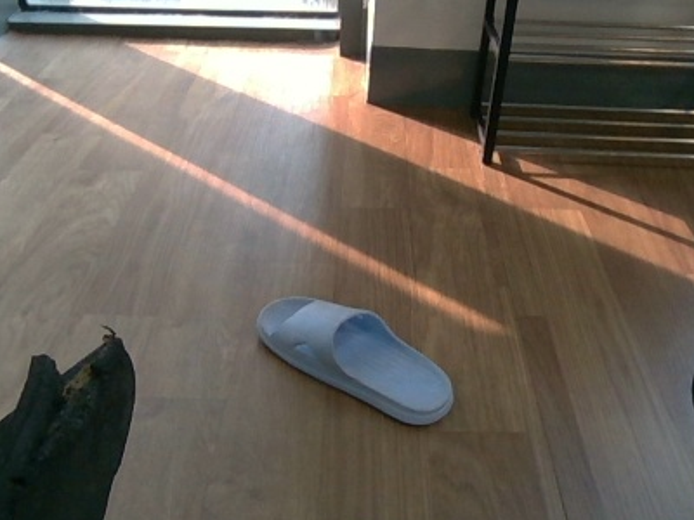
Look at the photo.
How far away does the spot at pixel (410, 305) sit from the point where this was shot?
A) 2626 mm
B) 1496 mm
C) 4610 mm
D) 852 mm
D
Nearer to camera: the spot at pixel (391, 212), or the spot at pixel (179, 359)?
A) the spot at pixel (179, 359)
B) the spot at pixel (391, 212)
A
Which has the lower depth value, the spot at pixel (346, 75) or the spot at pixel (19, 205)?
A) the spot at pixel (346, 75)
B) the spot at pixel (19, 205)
B
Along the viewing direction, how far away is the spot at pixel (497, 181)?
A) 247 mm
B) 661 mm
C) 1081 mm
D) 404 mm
C
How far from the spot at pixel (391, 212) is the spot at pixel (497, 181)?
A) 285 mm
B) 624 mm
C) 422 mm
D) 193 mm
D
